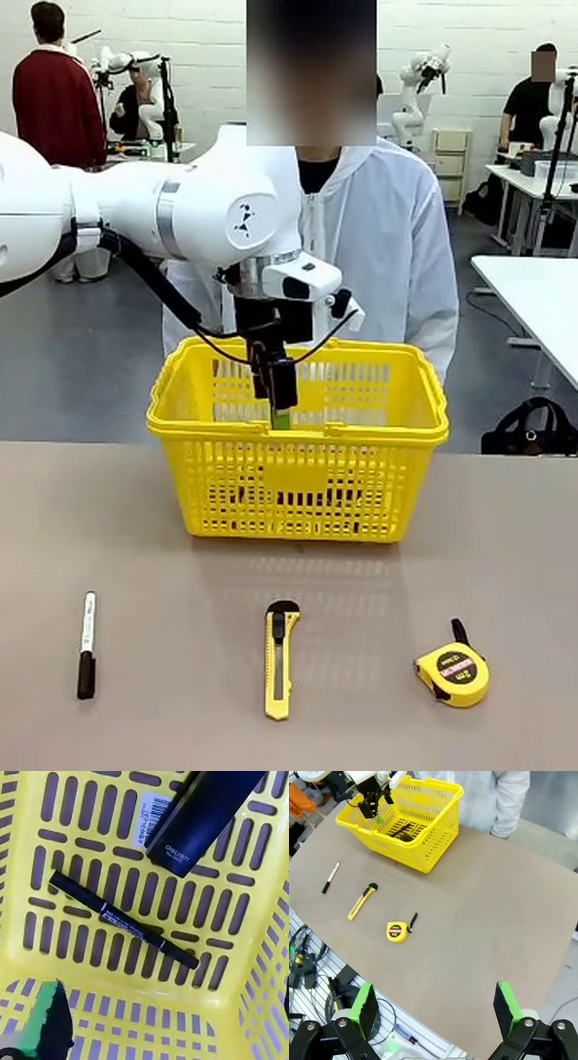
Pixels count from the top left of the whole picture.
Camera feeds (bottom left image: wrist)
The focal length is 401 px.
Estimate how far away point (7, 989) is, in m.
0.28
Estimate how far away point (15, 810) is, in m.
0.26
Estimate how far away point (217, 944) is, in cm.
29.9
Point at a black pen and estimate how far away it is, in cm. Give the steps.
Pixel: (123, 920)
Opposite edges: (51, 877), (196, 966)
Size in the image = √((196 − 51)² + (966 − 877)²) = 170 px
True size ≈ 12.7 cm
Depth = focal length × true size / size in the image = 401 × 12.7 / 170 = 30.0 cm
